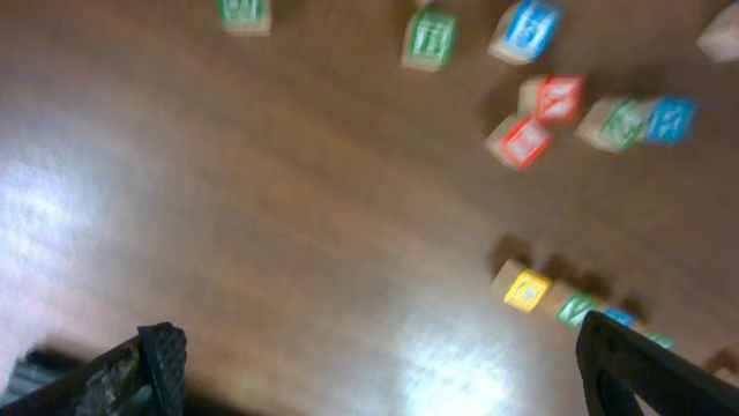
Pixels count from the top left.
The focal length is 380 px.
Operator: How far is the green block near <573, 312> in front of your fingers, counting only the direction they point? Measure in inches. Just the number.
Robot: 7.6
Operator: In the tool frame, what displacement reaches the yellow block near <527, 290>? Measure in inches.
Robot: right by 5.5, down by 5.4, forward by 7.7
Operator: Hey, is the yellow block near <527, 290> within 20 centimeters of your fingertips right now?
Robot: No.
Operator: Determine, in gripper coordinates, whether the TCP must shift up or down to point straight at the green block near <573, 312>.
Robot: down
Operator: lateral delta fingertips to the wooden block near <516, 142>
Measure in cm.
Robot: right by 11.5
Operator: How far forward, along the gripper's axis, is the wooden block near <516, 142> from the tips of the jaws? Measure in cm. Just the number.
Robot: 21.6
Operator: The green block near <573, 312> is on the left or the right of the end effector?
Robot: right
